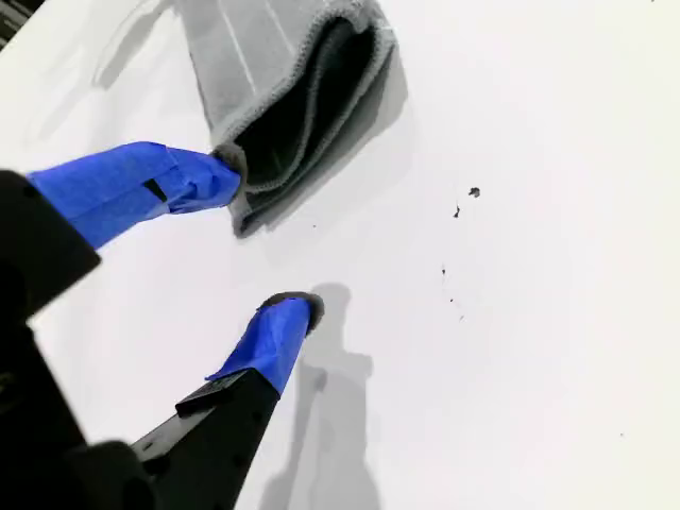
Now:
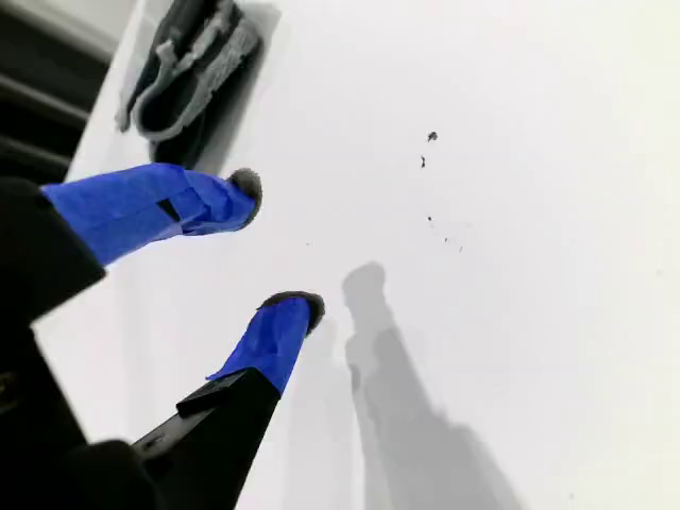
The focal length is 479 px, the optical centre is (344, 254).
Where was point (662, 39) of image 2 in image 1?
out of view
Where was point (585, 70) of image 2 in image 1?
[623, 204]
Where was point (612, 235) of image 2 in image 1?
[586, 359]
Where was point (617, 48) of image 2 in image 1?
[658, 199]
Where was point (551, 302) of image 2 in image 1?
[515, 387]
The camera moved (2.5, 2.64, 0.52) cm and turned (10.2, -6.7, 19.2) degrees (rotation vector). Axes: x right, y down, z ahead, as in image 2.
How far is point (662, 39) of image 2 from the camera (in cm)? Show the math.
Same point in image 1: out of view, so can't triangulate
Estimated depth ≈ 10.4 cm
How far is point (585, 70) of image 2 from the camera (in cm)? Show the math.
Same point in image 1: (623, 204)
Lens distortion: small
With the camera's turn undone = (623, 204) rotated by (-10.2, 6.7, -19.2) degrees = (676, 184)
Disparity in y = 184 − 70 = 114 px
Pixels from centre = 184 − 254 = -70 px
Depth = (focal length × move down − pixels from centre × move ahead) ÷ disparity = (479 × 2.64 − (-70) × 0.52) ÷ 114 = (1264.56 − (-36.4)) ÷ 114 = 1300.96 ÷ 114 = 11.4 cm
